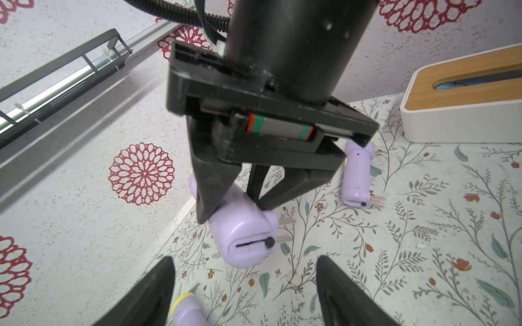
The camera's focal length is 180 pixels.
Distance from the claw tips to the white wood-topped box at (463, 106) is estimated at 33.4 cm.
